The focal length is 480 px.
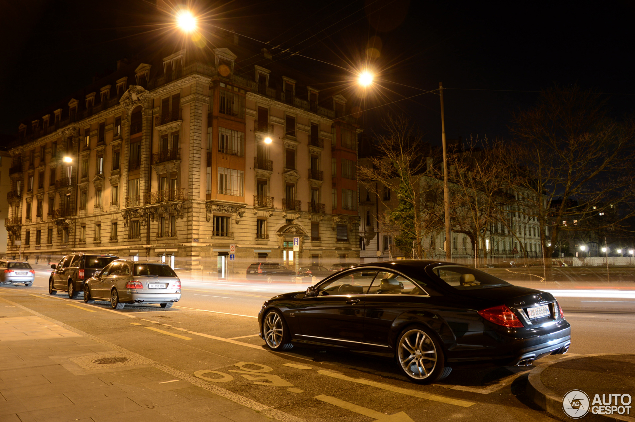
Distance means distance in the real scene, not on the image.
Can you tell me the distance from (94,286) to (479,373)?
1357cm

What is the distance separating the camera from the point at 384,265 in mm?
6730

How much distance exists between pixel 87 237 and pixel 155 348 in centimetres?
4718

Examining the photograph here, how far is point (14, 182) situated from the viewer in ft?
217

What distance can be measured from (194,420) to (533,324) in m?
3.90

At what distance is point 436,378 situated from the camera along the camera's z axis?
564cm

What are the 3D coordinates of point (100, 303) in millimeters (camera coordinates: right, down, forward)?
(-7545, 3225, 16531)

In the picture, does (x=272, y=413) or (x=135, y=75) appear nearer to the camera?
(x=272, y=413)

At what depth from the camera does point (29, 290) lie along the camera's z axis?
23.2 m

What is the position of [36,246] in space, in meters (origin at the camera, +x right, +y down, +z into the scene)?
(-34.96, 4.44, 59.16)

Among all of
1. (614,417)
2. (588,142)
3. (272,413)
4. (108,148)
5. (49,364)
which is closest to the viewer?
(614,417)

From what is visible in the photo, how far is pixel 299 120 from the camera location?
153 feet

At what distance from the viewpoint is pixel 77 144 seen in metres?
53.1

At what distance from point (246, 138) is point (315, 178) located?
931cm

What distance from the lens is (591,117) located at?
24500 mm

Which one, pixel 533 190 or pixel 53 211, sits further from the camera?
pixel 53 211

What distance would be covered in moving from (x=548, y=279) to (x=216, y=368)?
77.5ft

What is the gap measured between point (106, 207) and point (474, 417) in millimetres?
48702

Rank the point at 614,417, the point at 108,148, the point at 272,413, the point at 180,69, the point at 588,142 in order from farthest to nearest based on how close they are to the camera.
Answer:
the point at 108,148, the point at 180,69, the point at 588,142, the point at 272,413, the point at 614,417

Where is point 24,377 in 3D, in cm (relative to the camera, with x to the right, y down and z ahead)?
(-369, 209, 598)

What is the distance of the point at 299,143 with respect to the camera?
152ft

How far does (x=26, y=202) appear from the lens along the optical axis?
207 ft

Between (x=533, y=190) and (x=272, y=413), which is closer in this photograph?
(x=272, y=413)
